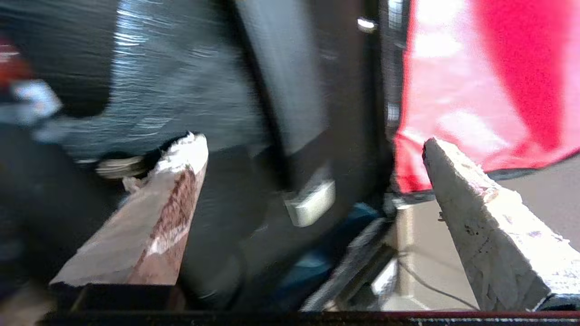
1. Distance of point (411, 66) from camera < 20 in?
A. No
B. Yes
B.
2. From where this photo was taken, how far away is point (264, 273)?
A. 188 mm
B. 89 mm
A.
